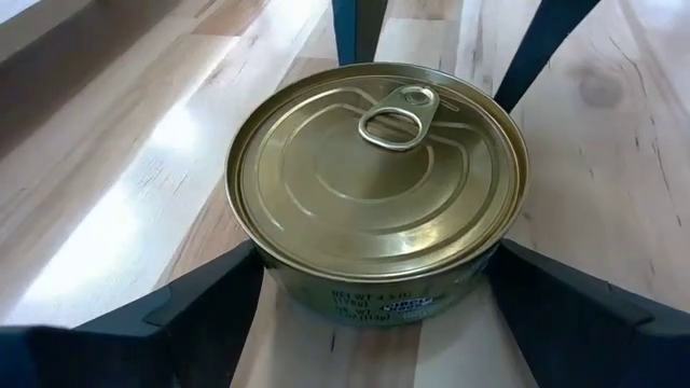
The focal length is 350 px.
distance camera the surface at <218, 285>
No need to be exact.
3 inches
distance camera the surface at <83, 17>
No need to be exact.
10 inches
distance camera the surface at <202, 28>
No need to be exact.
9 inches
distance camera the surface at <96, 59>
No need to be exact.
8 inches
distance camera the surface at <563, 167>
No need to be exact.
5 inches
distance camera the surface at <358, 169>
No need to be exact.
4 inches
